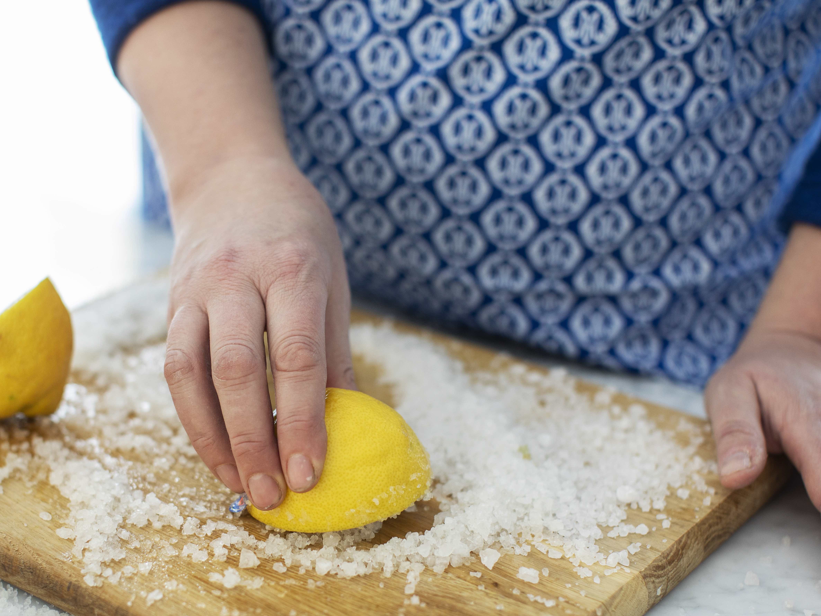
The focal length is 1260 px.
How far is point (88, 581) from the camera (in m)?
0.486
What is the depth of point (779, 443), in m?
0.583
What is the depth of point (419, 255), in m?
0.711
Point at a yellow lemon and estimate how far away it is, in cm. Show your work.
Pixel: (358, 470)
Opposite edges: (291, 530), (405, 423)
Size in pixels = √((405 − 291)² + (530 − 423)²) = 156 px
Physical size ≈ 6.3 cm
Depth = focal length × physical size ÷ size in pixels = 1260 × 6.3 ÷ 156 = 50.9 cm
